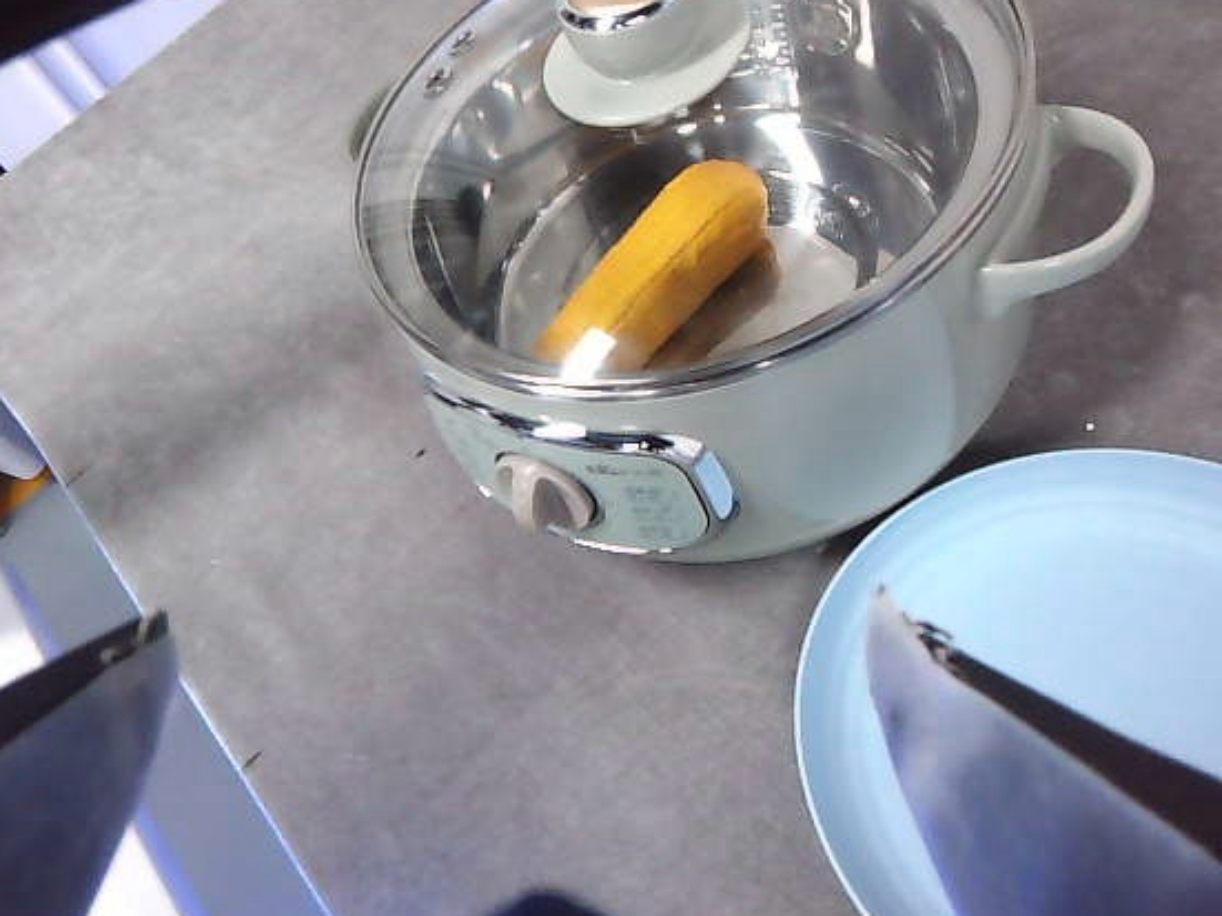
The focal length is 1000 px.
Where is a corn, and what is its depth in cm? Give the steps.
Location: (706, 220)
Endpoints: (622, 240), (694, 309)
Size in the image = √((694 - 622)² + (309 - 240)²) = 100 px
True size ≈ 4.0 cm
Depth = focal length × true size / size in the image = 1000 × 4.0 / 100 = 40.0 cm
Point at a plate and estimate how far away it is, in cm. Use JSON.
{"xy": [1067, 564], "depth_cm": 35.9}
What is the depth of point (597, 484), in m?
0.336
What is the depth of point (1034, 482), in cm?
36.5
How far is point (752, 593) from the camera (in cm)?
39.9
